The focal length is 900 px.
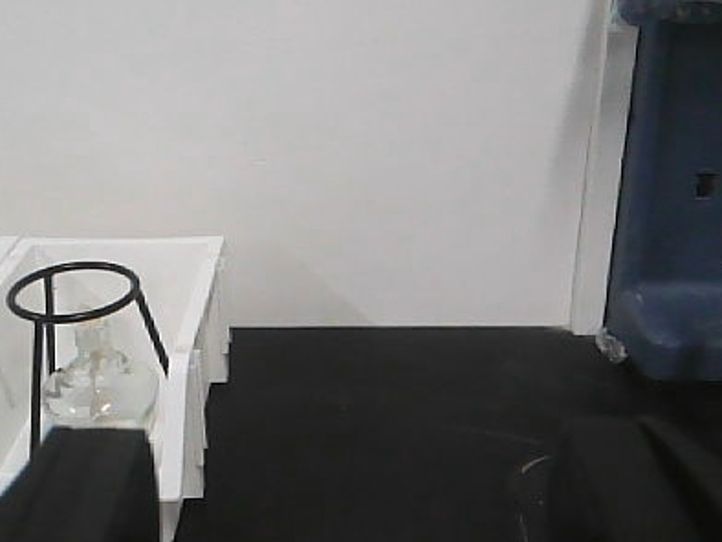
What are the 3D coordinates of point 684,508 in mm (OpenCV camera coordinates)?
(33, 24, 94)

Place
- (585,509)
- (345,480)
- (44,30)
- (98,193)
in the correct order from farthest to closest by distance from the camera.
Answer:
(98,193) → (44,30) → (345,480) → (585,509)

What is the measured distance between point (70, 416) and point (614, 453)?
1.676ft

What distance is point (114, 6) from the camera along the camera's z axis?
26.55 inches

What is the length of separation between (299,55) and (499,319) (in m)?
0.287

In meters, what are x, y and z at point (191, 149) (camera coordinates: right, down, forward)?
(-0.137, -0.099, 0.723)

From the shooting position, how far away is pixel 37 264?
2.206 feet

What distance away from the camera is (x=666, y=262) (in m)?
0.727

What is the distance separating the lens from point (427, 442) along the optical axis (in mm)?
640

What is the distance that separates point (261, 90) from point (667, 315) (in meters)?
0.362

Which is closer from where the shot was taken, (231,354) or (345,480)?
(345,480)

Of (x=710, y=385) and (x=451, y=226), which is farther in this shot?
(x=451, y=226)

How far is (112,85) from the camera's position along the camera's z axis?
701 mm

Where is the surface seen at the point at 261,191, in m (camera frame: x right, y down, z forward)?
(-0.083, -0.066, 0.738)

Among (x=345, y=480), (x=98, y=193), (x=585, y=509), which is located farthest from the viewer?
(x=98, y=193)

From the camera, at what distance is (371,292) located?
77.8 centimetres

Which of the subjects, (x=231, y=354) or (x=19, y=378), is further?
(x=231, y=354)

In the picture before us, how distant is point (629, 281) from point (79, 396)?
17.03 inches

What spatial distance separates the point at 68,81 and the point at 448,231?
1.078 feet

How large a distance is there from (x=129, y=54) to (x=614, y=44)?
0.371 meters

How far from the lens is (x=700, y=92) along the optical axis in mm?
666

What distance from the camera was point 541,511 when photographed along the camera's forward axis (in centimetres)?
58.0

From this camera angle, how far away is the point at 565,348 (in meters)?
0.752
